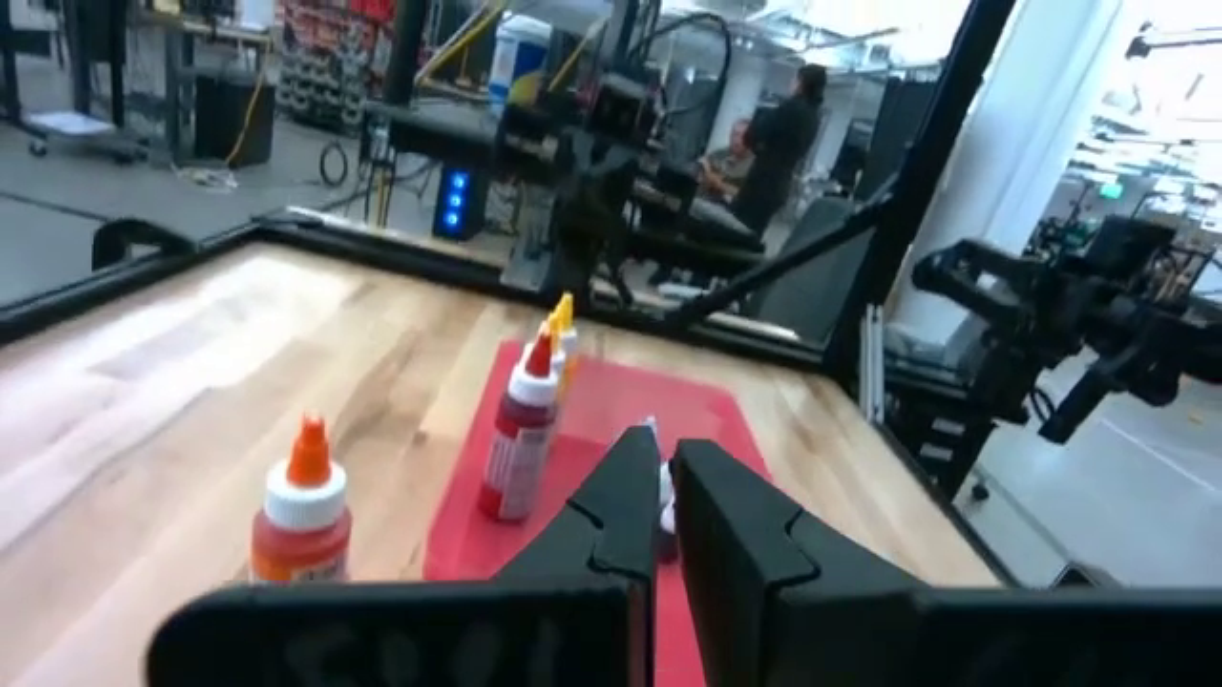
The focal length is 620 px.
More than 2.1 cm wide: is that true of the red bottle @ (527, 401)? Write 1 for yes and 0 for no.
=> 1
The red bottle @ (527, 401) — how long is it?
=> Maybe 12.2 cm.
Measure the red tray @ (621, 394) to the red bottle @ (527, 401), straight line.
=> Best guess: 15.4 cm.
